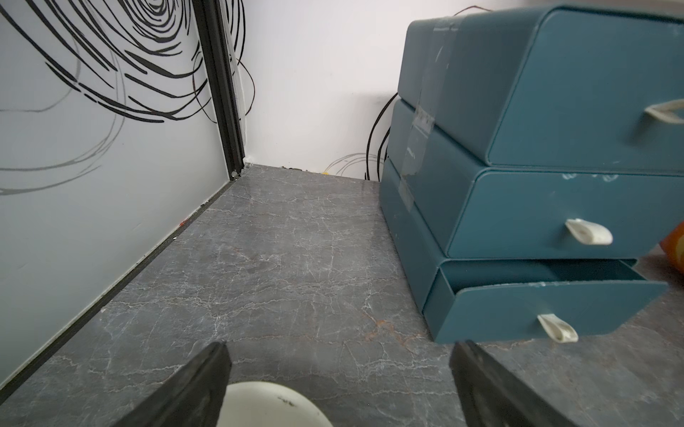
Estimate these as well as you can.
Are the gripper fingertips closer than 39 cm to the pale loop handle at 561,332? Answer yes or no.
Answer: Yes.
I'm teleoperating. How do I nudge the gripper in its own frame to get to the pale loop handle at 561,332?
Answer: Right: 17.4 cm, down: 7.3 cm, forward: 6.6 cm.
